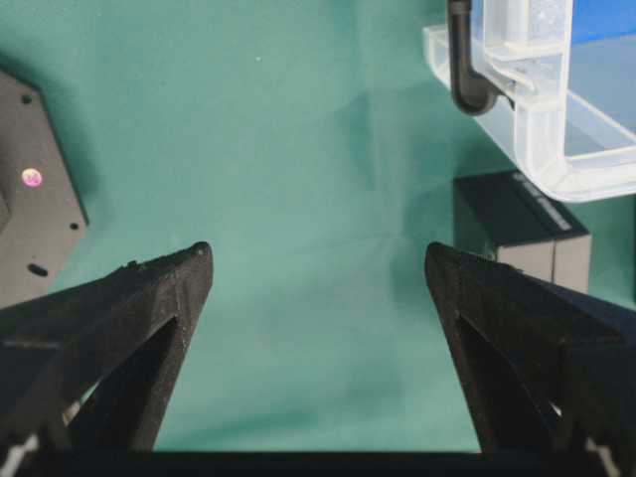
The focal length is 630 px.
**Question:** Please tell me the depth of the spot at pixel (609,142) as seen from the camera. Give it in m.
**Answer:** 0.256 m

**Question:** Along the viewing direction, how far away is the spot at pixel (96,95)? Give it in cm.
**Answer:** 36.0 cm

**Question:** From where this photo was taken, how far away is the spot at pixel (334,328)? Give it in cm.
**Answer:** 46.7 cm

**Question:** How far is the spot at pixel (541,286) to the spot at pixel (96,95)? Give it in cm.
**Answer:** 30.3 cm

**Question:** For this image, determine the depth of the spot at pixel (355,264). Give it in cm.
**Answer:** 43.9 cm

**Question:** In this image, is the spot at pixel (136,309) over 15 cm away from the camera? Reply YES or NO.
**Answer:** NO

